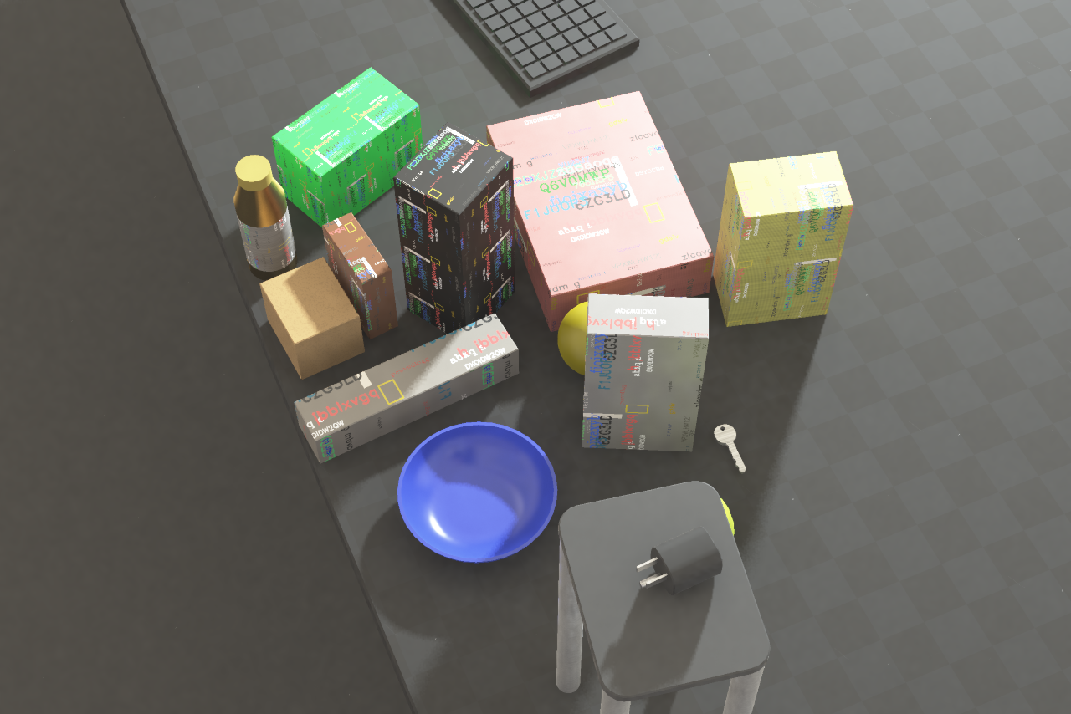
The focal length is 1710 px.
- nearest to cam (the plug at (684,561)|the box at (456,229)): The plug.
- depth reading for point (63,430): 2.22m.
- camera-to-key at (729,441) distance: 1.47m.
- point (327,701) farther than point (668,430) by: 0.58m.
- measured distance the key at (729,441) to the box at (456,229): 0.30m.
